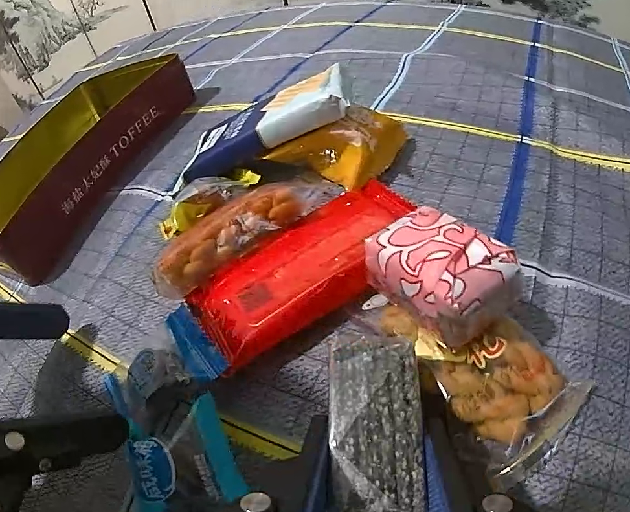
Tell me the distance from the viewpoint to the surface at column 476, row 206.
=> About 191 mm from the camera.
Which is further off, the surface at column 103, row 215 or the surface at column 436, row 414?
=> I think the surface at column 103, row 215.
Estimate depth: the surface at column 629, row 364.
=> About 119 mm.
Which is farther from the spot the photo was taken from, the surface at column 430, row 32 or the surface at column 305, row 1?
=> The surface at column 305, row 1 is more distant.
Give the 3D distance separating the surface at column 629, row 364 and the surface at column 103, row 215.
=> Around 325 mm, point to point.
